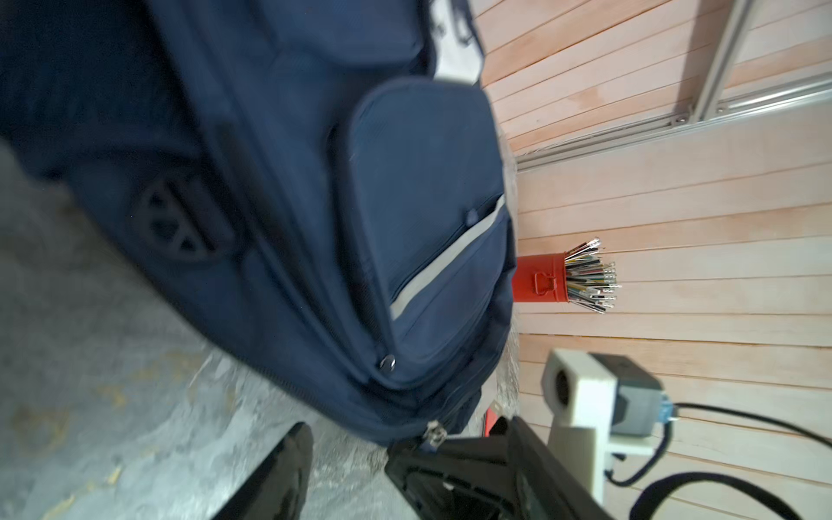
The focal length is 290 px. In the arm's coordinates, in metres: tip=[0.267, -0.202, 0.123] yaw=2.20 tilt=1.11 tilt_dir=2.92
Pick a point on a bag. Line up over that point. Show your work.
Bag: at (290, 174)
Spot straight below the gripper: (228, 392)
Gap right in the picture ≈ -0.018 m (measured in the arm's xy plane; from this camera angle, the point appears right of the landing spot)
Gap up in the picture ≈ 0.089 m
Picture right, in the arm's axes = (cos(yaw), sin(yaw)) = (cos(2.20), sin(2.20)) = (-0.589, 0.808)
Picture up, in the arm's axes = (-sin(yaw), cos(yaw)) = (-0.808, -0.589)
Move = gap right × picture right + gap up × picture up = -0.018 × (-0.589, 0.808) + 0.089 × (-0.808, -0.589) = (-0.061, -0.067) m
Target = tip + move = (0.267, -0.202) + (-0.061, -0.067) = (0.206, -0.269) m
Length of the move = √((-0.061)² + (-0.067)²) = 0.091 m
Already lined up (within 0.02 m)? 0.091 ≥ 0.02, so no
